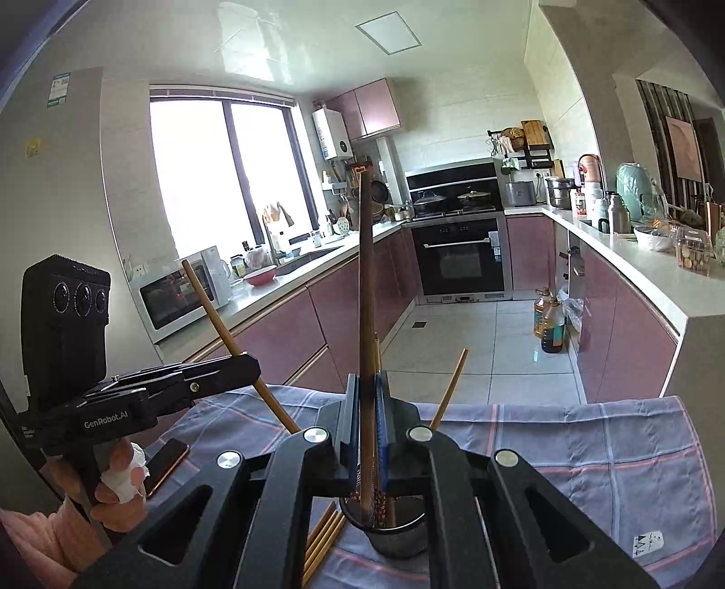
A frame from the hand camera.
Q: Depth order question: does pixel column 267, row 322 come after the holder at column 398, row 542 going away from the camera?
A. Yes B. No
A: A.
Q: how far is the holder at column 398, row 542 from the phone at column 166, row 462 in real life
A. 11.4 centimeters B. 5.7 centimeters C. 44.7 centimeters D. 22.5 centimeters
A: C.
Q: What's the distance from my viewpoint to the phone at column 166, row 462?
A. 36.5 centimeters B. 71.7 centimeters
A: A.
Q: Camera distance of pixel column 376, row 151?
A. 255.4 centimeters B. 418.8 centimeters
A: A.
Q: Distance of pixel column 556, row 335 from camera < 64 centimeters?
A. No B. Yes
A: A.
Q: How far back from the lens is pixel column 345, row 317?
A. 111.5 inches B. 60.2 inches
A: B.
